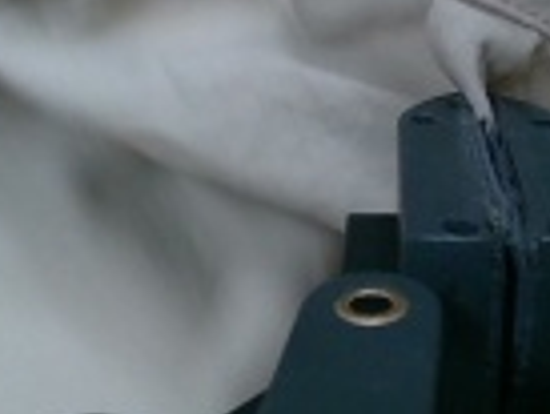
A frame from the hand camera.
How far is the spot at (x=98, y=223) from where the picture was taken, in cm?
Approximately 19.8 cm

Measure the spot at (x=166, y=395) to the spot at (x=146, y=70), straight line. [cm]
Approximately 6.8 cm

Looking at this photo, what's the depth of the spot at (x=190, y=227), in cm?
Approximately 19.0 cm

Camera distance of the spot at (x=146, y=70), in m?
Approximately 0.193 m

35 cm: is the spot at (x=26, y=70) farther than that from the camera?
No

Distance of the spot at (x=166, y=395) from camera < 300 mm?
Yes

